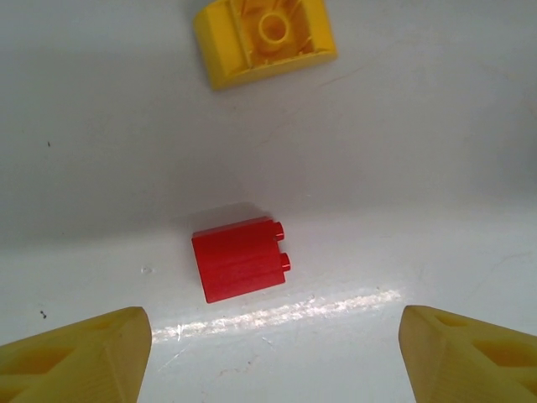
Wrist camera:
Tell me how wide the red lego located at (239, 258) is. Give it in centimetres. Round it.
about 4 cm

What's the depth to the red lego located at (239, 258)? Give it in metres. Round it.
about 0.15 m

